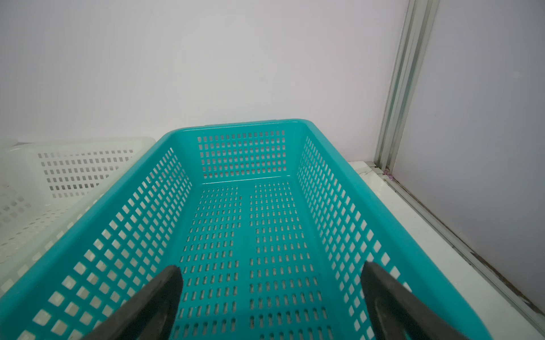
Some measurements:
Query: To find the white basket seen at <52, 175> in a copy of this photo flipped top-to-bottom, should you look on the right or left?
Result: left
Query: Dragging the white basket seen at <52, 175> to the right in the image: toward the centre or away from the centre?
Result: toward the centre
